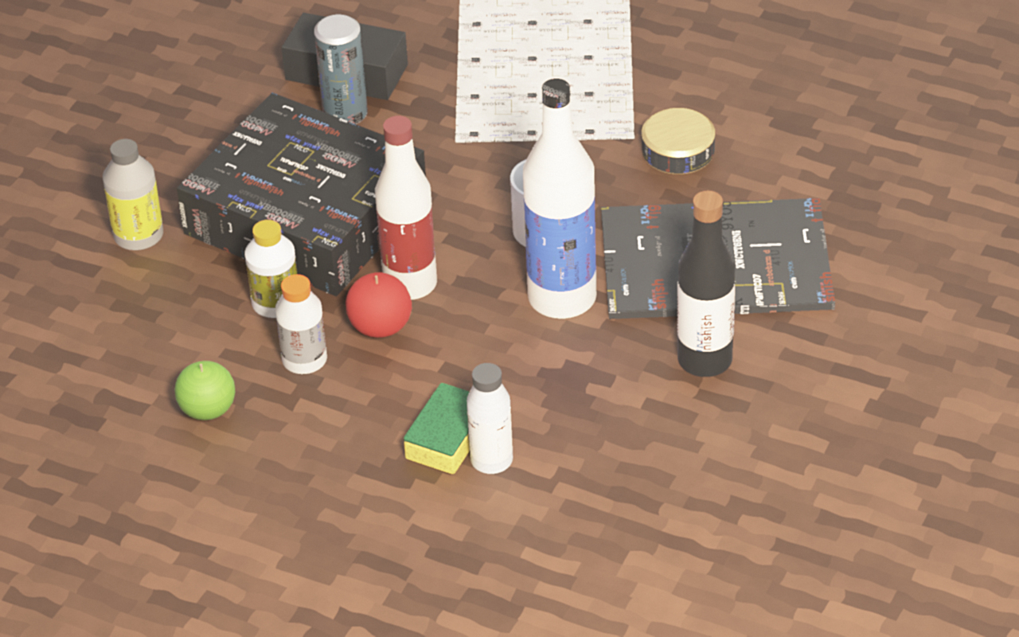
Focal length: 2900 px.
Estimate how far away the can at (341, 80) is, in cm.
359.7
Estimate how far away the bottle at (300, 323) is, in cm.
316.4
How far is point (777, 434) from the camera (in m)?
3.07
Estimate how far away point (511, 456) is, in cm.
305.0
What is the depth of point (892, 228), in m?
3.29
